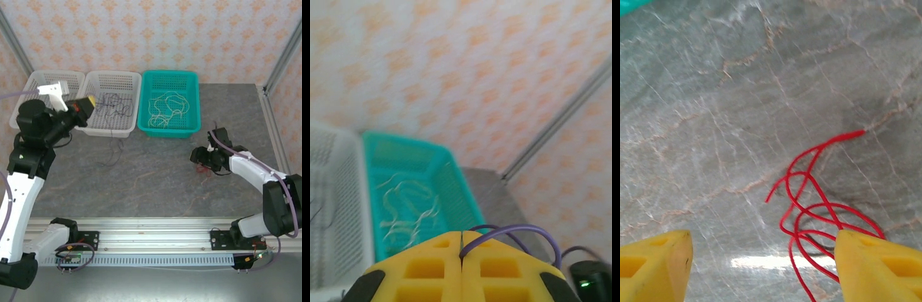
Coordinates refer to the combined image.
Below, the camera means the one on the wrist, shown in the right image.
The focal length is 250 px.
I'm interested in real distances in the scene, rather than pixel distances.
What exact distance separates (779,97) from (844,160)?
0.047 meters

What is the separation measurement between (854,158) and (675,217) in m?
0.125

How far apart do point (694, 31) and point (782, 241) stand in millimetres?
136

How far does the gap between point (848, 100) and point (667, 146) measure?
0.119 metres

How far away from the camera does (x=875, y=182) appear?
0.121 meters

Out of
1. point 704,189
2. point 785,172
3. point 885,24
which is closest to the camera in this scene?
point 885,24

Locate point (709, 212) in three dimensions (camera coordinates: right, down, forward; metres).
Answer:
(-0.040, 0.040, 0.158)

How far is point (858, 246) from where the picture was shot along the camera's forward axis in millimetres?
77

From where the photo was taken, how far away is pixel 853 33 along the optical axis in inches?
4.58

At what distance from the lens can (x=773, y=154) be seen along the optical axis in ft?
0.451

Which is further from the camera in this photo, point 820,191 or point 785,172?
point 785,172

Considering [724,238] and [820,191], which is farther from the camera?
[724,238]

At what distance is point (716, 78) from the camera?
0.475 ft

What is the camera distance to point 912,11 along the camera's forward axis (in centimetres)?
10.7

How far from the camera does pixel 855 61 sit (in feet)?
0.385

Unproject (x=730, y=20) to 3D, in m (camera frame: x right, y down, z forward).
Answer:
(-0.023, -0.074, 0.137)

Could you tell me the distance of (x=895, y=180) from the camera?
117 mm
